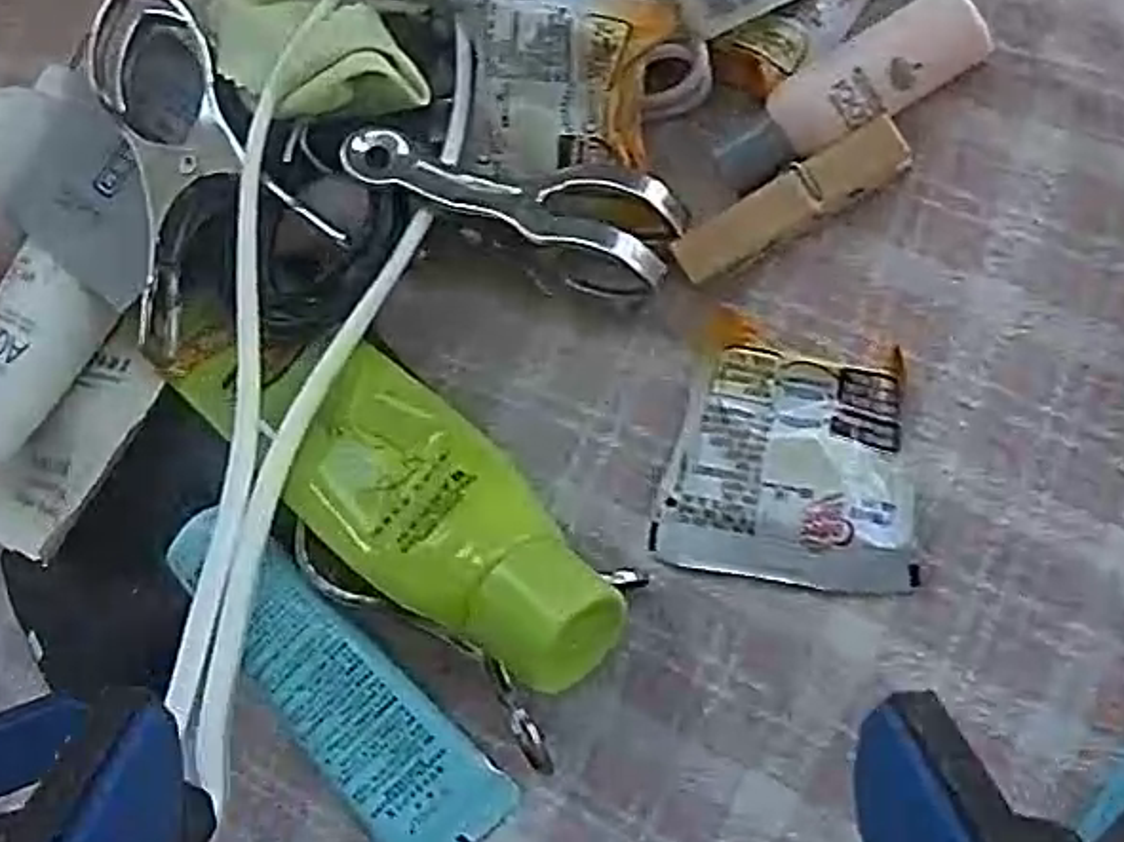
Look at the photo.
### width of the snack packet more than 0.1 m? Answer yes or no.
No

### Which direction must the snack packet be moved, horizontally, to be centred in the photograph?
left

